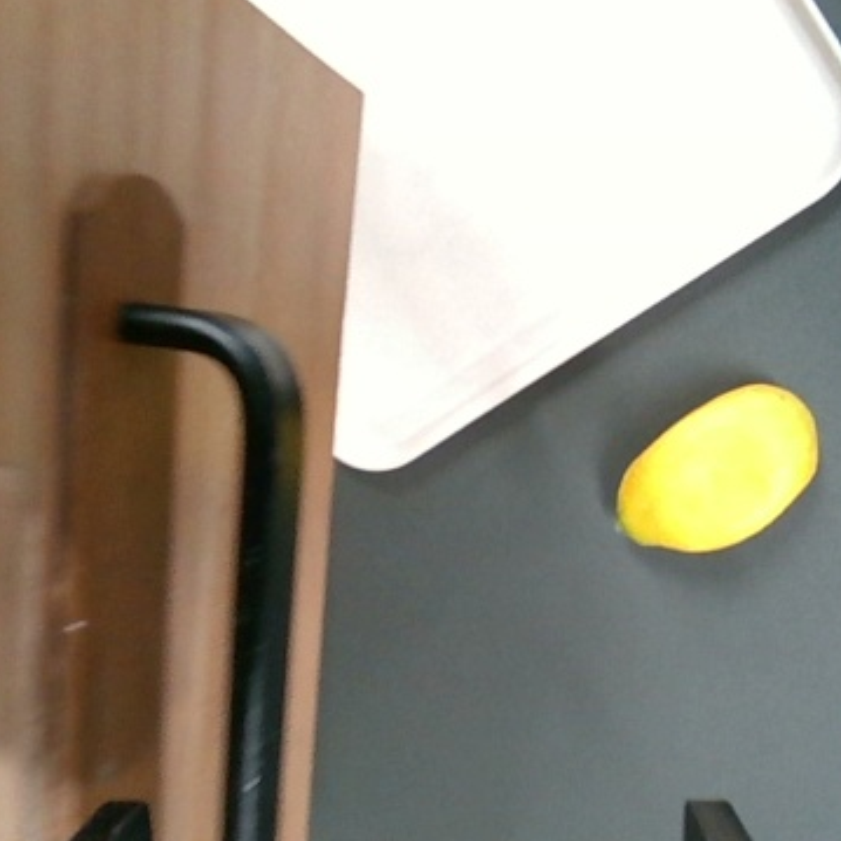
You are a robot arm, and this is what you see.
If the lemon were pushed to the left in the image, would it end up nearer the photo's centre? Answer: yes
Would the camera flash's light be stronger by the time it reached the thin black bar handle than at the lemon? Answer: yes
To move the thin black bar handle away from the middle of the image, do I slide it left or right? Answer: left
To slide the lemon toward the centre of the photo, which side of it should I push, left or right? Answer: right
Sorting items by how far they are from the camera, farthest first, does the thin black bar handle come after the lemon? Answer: yes
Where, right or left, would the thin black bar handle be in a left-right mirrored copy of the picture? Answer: right
